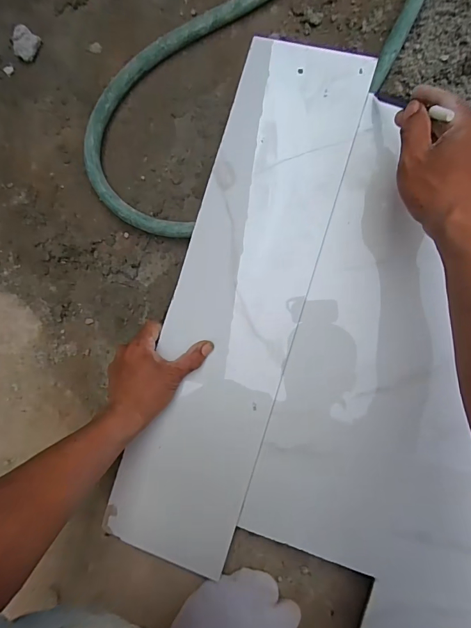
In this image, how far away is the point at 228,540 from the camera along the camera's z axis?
0.433 metres

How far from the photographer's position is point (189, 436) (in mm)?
441

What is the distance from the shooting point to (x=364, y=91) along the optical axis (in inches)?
16.11

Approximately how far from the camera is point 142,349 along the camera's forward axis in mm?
412

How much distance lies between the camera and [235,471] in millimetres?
433

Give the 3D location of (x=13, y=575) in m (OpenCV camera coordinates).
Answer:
(-0.159, 0.187, 0.275)

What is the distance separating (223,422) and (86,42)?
53.3cm

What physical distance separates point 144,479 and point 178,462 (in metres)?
0.045

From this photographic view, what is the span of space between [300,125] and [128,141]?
22.1cm

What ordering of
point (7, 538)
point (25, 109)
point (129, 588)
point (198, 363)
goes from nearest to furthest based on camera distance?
point (7, 538), point (198, 363), point (129, 588), point (25, 109)

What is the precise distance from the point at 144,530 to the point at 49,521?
17.1 centimetres

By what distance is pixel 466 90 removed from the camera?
448 millimetres

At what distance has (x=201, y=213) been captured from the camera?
1.431ft

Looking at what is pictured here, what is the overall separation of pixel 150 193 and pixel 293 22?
288 mm

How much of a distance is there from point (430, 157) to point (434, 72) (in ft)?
0.830

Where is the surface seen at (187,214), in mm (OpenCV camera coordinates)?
(-62, -128, 491)

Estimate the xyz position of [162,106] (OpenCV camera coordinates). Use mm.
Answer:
(-95, -270, 494)

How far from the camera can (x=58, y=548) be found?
46.0cm

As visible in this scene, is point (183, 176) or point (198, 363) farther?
point (183, 176)

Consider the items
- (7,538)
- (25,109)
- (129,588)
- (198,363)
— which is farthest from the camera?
(25,109)

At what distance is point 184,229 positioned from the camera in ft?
1.502

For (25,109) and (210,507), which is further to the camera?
(25,109)

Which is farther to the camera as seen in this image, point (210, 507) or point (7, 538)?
point (210, 507)
